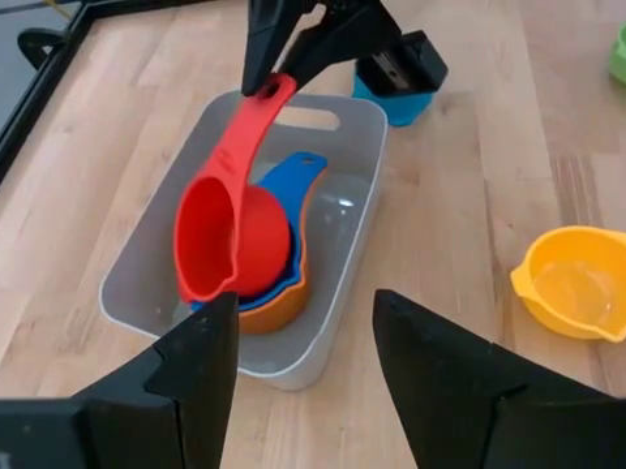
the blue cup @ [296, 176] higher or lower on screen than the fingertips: higher
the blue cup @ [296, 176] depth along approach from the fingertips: 0.200m
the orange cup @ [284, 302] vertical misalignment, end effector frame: 0.073m down
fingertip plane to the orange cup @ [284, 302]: 0.140m
